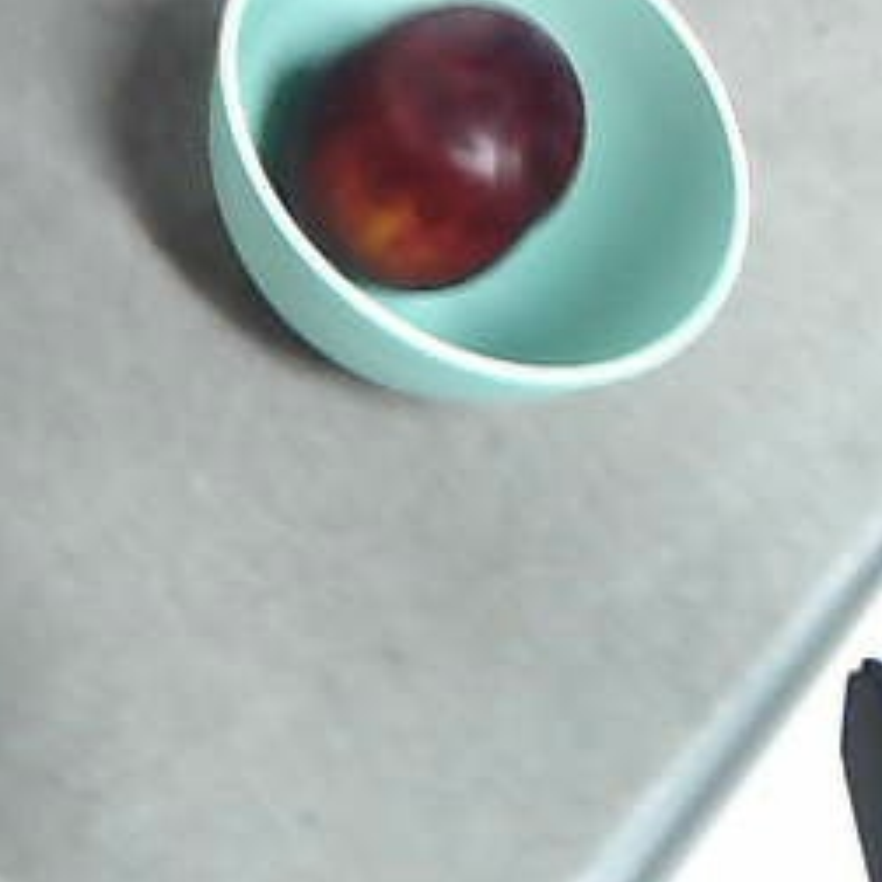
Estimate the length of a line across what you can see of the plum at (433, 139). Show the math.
Physical span ≈ 5.4 cm
Edges: (345, 56), (528, 229)
Apparent span = √((528 − 345)² + (229 − 56)²) = 252 px
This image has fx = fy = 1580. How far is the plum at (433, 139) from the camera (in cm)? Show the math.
Distance from the camera = focal length × physical span / apparent span = 1580 × 5.4 / 252 = 33.9 cm
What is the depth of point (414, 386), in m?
0.335
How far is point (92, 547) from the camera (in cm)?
31.2
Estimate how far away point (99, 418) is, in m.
0.324
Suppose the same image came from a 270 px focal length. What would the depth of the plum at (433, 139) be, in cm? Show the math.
Distance from the camera = focal length × physical span / apparent span = 270 × 5.4 / 252 = 5.8 cm
